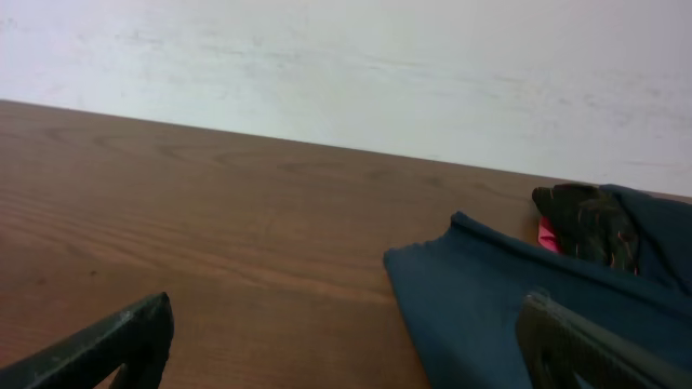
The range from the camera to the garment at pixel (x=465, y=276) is 35.1cm.
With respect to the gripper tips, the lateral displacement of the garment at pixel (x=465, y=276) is 12.2cm to the right.
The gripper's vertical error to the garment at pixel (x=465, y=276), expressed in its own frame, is 15.0cm down.
